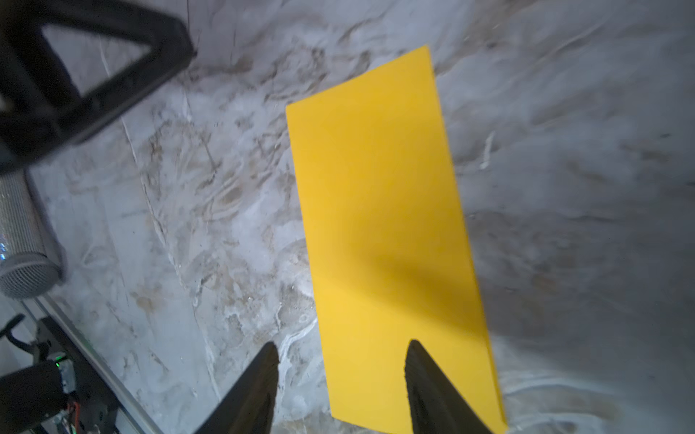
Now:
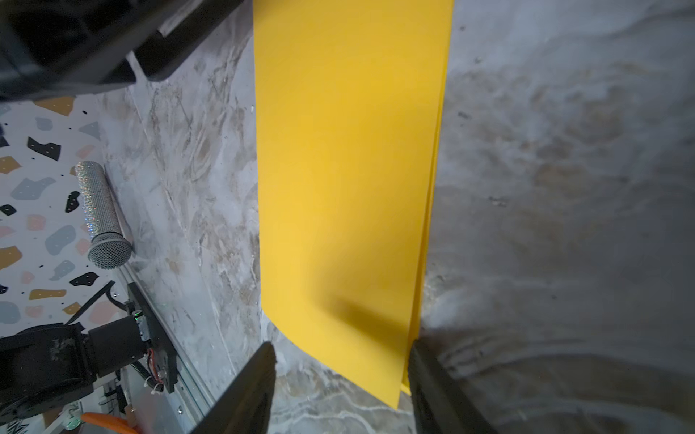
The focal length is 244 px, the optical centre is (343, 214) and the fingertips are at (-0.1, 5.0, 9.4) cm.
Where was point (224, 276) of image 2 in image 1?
[234, 320]
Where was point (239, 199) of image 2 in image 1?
[272, 249]
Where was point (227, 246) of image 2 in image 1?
[245, 290]
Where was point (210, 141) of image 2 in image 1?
[242, 190]
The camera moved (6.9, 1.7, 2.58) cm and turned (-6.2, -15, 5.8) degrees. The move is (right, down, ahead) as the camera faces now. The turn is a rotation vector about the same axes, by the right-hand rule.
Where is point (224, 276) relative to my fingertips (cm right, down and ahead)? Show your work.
Match in image 1: (234, 320)
Lens distortion: small
Without the rotation = (234, 320) rotated by (6.2, 15, -5.8) degrees = (315, 290)
Parallax in x = 315 - 224 = 91 px
Pixels from centre = 315 - 343 = -28 px
Depth = (focal length × move right - pixels from centre × move ahead) / parallax = (244 × 6.9 - (-28) × 2.58) / 91 = (1683.6 - (-72.24)) / 91 = 1755.84 / 91 = 19.3 cm
Right of the camera ≈ -9.3 cm
Down from the camera ≈ 4.6 cm
Offset = (right, down, depth) - fingertips = (-9.3, 4.6, 19.3) - (-0.1, 5.0, 9.4) = (-9.2, -0.4, 9.9) cm
Between the fingers? no
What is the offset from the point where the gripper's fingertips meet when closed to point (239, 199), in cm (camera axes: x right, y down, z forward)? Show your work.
Match in image 1: (272, 249)
Lens distortion: small
Without the rotation = (272, 249) rotated by (6.2, 15, -5.8) degrees = (340, 225)
Parallax in x = 340 - 239 = 101 px
Pixels from centre = 340 - 343 = -3 px
Depth = (focal length × move right - pixels from centre × move ahead) / parallax = (244 × 6.9 - (-3) × 2.58) / 101 = (1683.6 - (-7.74)) / 101 = 1691.34 / 101 = 16.7 cm
Right of the camera = (x - centre x) × depth / focal length = (239 - 343) × 16.7 / 244 = -7.1 cm
Down from the camera = (y - centre y) × depth / focal length = (199 - 214) × 16.7 / 244 = -1.0 cm
Offset = (right, down, depth) - fingertips = (-7.1, -1.0, 16.7) - (-0.1, 5.0, 9.4) = (-7.0, -6.0, 7.3) cm
Between the fingers? no
